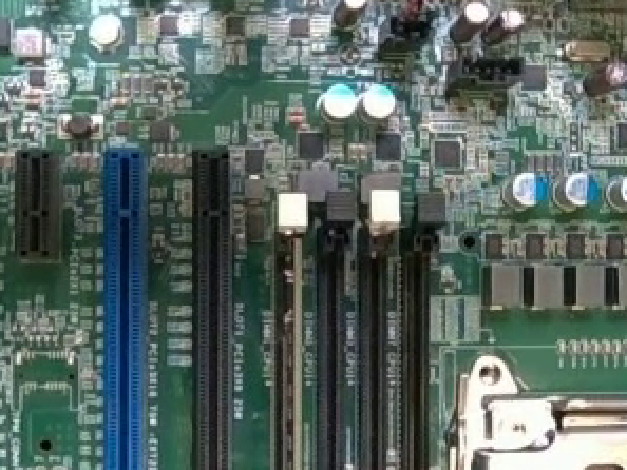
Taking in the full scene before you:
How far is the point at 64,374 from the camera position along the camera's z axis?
195mm

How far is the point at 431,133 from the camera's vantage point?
0.209 m

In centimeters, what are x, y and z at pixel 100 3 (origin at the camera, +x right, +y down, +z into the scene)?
(-5.2, -5.6, 20.1)

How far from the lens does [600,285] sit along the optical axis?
20.7cm

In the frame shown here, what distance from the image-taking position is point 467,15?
0.200m

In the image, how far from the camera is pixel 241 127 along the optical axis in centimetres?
20.4

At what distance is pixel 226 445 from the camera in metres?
0.196

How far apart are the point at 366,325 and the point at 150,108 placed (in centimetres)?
7.4

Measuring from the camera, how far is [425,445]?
0.663ft

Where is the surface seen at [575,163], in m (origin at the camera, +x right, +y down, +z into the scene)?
(0.065, -0.018, 0.213)

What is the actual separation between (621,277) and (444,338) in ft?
0.150

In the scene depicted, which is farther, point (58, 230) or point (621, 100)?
point (621, 100)

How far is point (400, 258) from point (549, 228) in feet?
0.128

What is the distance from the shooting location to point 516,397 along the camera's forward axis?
0.206 m

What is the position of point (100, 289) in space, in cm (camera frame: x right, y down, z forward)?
(-5.2, 1.3, 19.7)

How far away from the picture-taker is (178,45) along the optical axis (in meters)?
0.203

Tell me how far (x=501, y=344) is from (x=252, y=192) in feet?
0.236

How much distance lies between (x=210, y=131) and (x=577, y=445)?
0.118 m

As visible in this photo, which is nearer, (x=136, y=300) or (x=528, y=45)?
(x=136, y=300)

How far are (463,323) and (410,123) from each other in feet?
0.168

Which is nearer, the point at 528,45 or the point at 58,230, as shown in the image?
the point at 58,230
